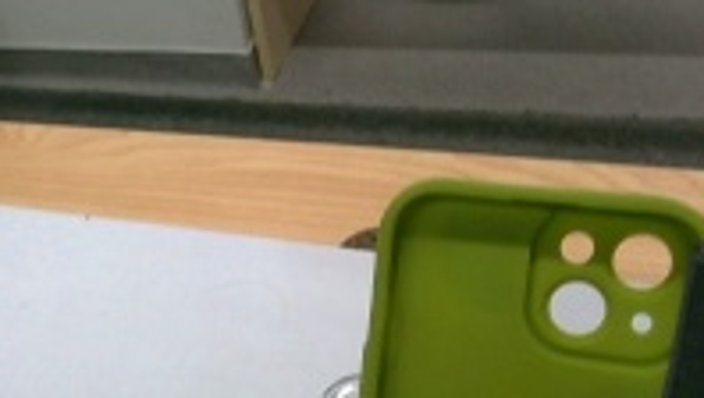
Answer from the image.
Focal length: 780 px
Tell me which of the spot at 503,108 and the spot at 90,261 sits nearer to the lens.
spot at 90,261
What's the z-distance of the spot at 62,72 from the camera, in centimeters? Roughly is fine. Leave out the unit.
168
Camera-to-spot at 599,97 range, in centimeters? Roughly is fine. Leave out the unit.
146
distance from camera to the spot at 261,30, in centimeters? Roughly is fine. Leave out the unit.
152
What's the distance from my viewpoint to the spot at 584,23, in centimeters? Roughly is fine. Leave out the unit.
165
